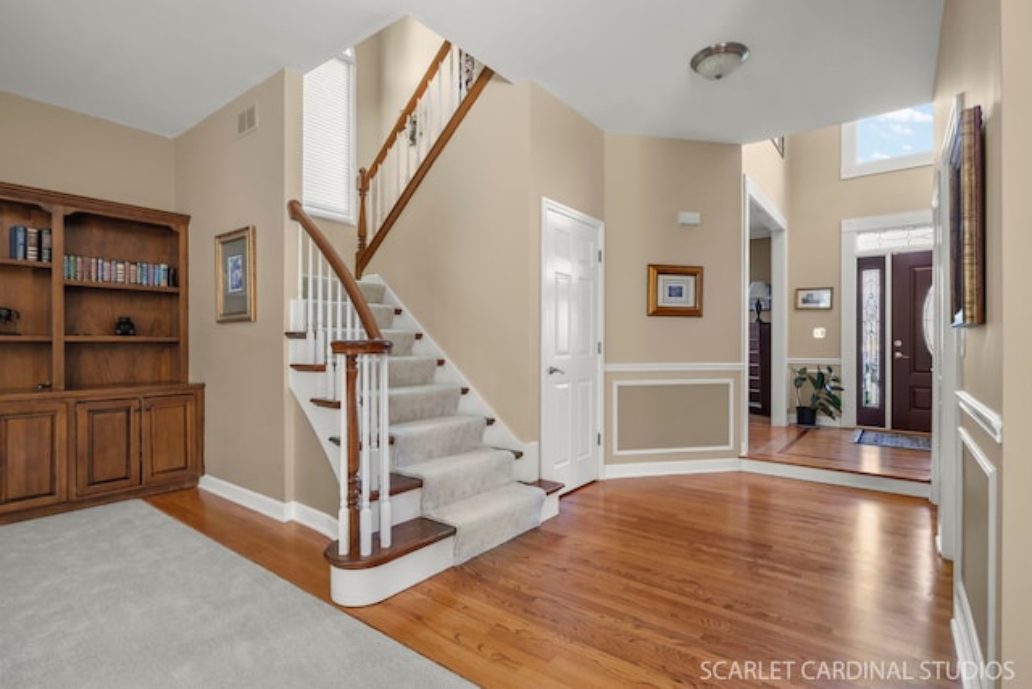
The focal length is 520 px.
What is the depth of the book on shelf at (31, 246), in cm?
362.1
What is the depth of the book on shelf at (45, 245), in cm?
366.8
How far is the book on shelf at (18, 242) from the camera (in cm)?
357.6
